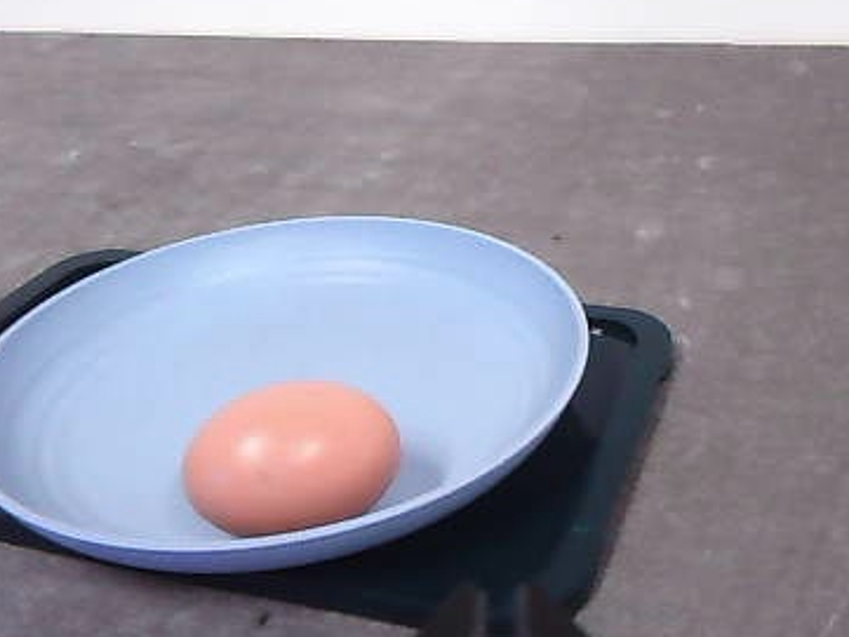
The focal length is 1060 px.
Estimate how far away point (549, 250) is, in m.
0.471
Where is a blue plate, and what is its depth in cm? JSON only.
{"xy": [452, 325], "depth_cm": 39.6}
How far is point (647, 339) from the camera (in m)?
0.388
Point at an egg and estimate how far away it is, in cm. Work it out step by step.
Pixel: (299, 454)
Edge pixels: (185, 477), (397, 435)
Size in pixels = √((397 − 185)² + (477 − 435)²) = 216 px
Physical size ≈ 5.9 cm
Distance = focal length × physical size / size in pixels = 1060 × 5.9 / 216 = 29.0 cm
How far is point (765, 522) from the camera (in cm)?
31.3
